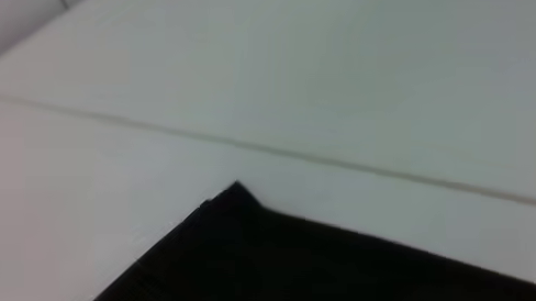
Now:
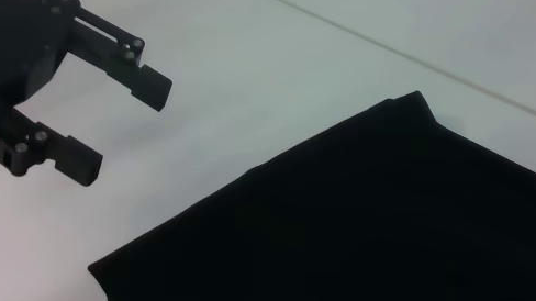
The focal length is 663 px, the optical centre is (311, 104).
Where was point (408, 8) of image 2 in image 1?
[218, 88]
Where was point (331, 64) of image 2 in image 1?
[144, 173]
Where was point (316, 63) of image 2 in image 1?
[128, 176]
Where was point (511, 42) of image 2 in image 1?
[326, 98]
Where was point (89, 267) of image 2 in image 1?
out of view
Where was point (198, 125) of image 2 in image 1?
out of view
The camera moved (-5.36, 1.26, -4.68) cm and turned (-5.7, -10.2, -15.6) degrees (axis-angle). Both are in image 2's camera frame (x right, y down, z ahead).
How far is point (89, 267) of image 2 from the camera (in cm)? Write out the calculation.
Match in image 1: out of view, so can't triangulate
Depth ≈ 40.7 cm
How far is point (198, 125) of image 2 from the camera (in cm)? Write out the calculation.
Match in image 1: out of view, so can't triangulate
Depth ≈ 51.6 cm
